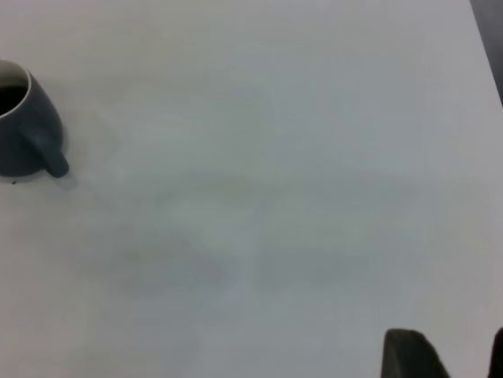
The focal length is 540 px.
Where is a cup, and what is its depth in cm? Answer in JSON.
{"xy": [8, 129], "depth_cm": 49.8}
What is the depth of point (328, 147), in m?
0.583
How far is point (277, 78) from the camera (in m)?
0.631
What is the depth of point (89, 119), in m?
0.595
